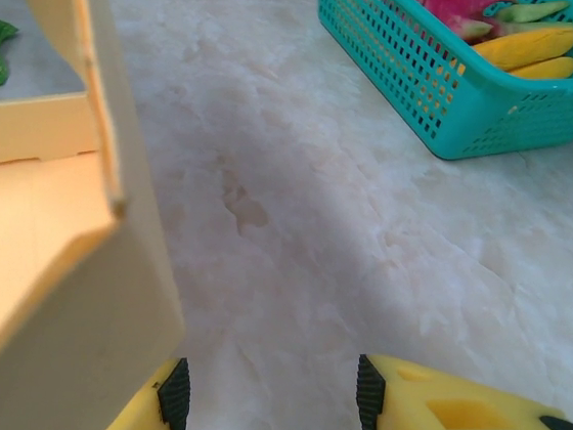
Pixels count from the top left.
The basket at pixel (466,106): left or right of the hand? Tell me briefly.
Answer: Right for the basket at pixel (466,106).
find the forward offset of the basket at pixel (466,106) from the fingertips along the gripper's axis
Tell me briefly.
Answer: Looks like 26.0 cm.
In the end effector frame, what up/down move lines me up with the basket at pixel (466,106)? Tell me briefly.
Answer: 1.8 cm up relative to the gripper axis.
